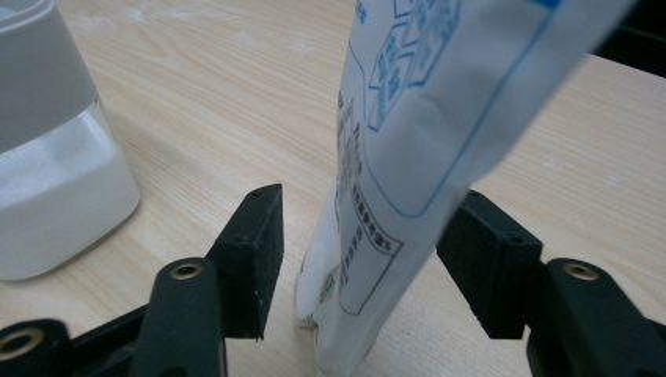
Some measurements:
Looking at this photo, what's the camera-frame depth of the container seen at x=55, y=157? Approximately 13.0 cm.
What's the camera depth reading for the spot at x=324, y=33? Approximately 36.2 cm.
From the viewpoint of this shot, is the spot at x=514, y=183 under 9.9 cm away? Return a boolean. False
